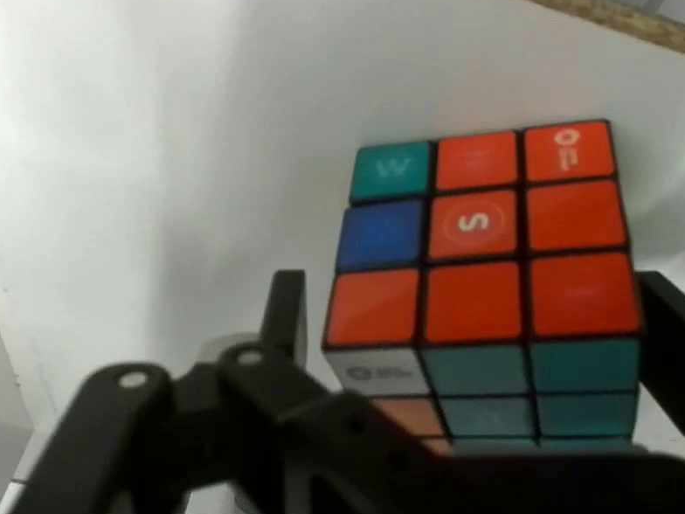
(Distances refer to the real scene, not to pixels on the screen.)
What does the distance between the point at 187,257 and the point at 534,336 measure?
13.1 cm

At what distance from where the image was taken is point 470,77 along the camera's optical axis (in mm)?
152

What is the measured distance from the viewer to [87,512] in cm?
8.0

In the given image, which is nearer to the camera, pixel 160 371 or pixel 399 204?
pixel 160 371

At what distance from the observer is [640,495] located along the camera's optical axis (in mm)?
84

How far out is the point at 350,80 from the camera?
159 millimetres

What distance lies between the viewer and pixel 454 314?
0.439 ft

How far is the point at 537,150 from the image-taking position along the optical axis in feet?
0.502

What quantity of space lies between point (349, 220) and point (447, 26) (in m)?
0.050

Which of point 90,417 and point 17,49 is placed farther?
point 17,49

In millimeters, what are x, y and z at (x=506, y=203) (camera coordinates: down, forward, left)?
(-12, 147, -38)

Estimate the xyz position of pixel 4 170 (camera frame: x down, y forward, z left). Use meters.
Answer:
(-0.027, 0.204, 0.105)

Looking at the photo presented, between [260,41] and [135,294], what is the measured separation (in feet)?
0.394

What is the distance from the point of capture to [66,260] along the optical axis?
23.2 centimetres

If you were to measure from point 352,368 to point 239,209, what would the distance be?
0.251 ft

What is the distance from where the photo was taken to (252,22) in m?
0.153

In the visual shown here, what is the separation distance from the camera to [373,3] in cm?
14.4

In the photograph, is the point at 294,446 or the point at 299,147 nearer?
the point at 294,446

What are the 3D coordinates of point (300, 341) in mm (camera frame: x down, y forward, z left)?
(17, 132, 9)

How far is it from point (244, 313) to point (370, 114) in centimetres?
10.1
